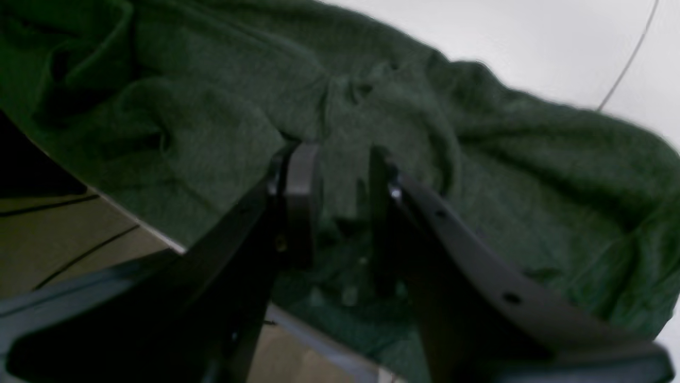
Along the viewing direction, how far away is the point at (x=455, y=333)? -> About 6.6 cm from the camera.
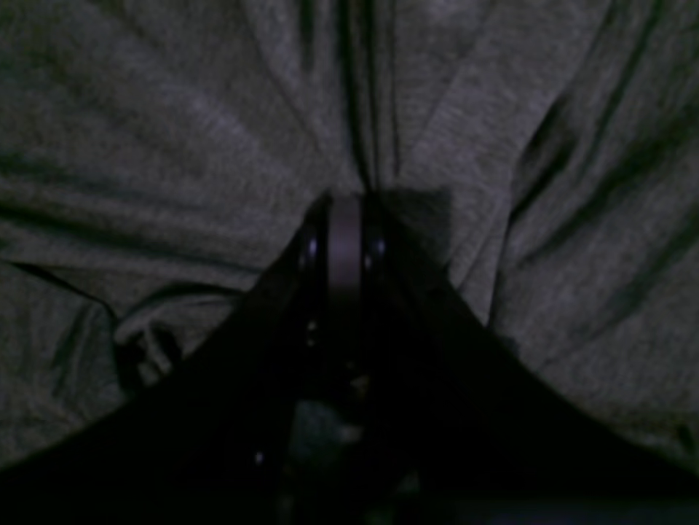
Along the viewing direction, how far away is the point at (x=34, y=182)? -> About 12.9 cm from the camera.
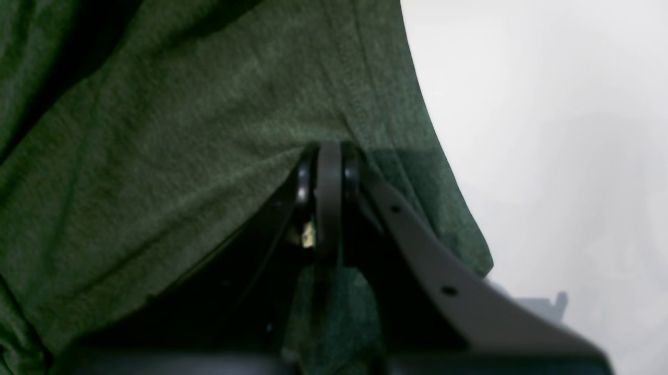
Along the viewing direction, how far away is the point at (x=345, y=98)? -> About 11.1 cm from the camera.
